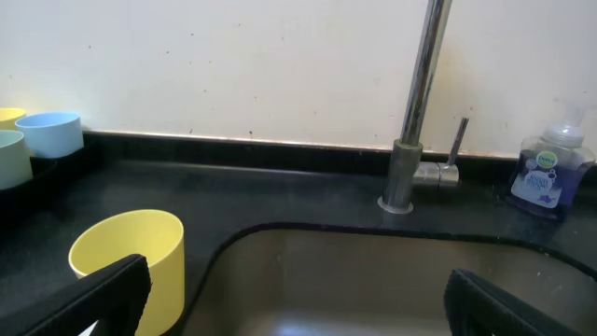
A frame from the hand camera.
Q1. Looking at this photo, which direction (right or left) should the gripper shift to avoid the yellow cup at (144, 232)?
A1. right

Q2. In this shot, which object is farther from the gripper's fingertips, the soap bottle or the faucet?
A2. the soap bottle

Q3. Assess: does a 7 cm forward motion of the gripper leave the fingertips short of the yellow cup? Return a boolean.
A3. true

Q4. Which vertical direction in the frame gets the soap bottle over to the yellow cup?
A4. down

